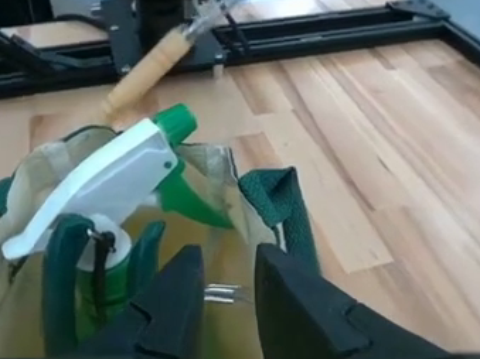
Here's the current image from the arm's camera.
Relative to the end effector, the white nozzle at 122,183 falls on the left.
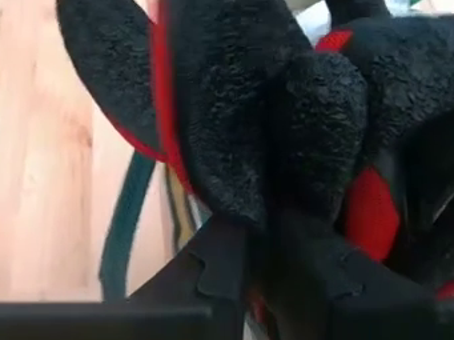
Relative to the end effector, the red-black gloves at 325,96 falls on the right.
